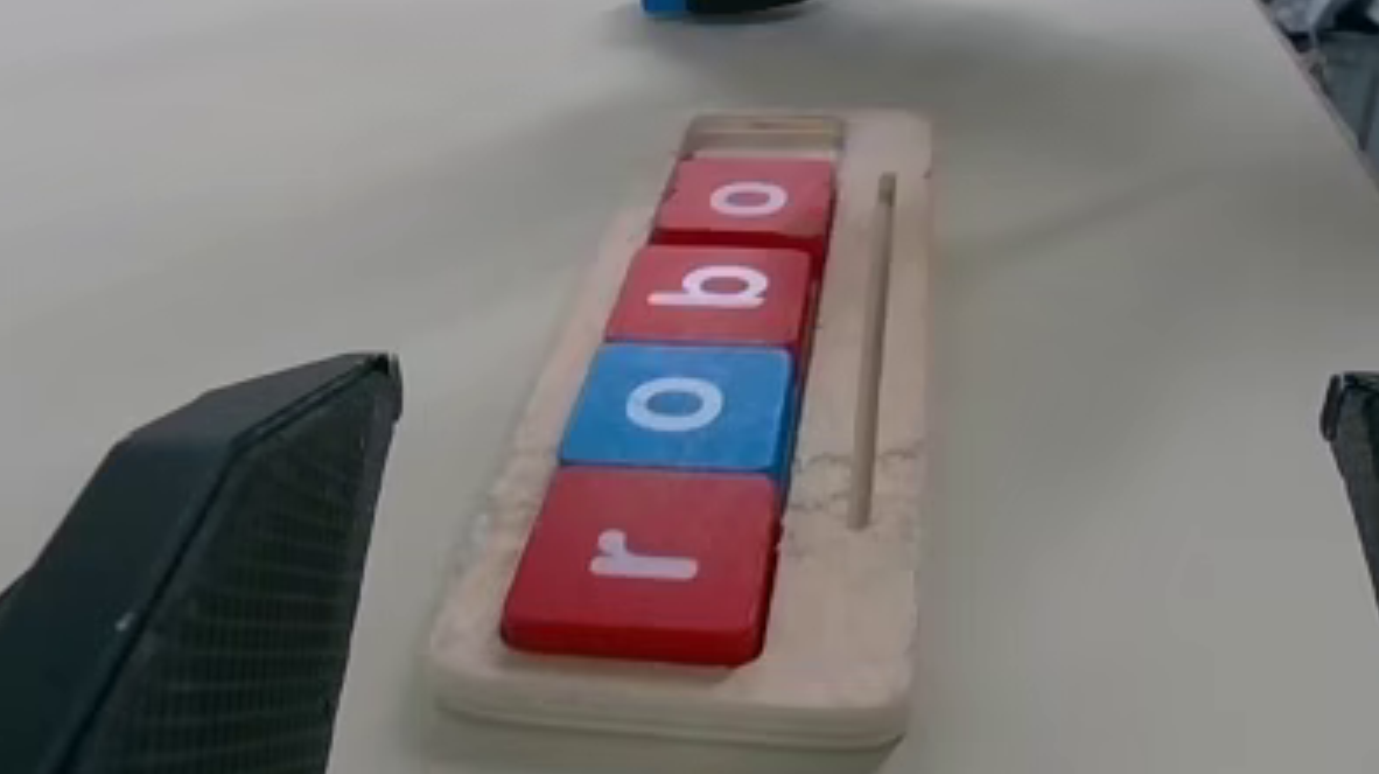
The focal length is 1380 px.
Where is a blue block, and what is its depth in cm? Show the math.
Position in the image: (663, 408)
Endpoints: (579, 400), (792, 414)
Size in the image = √((792 − 579)² + (414 − 400)²) = 213 px
Real size ≈ 3.0 cm
Distance = focal length × real size / size in the image = 1380 × 3.0 / 213 = 19.4 cm
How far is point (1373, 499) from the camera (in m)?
0.096
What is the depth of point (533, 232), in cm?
26.3
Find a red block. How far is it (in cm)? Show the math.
Position in the image: (645, 565)
Endpoints: (524, 557), (771, 574)
Size in the image = √((771 − 524)² + (574 − 557)²) = 248 px
Real size ≈ 3.0 cm
Distance = focal length × real size / size in the image = 1380 × 3.0 / 248 = 16.7 cm
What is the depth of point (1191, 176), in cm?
27.7
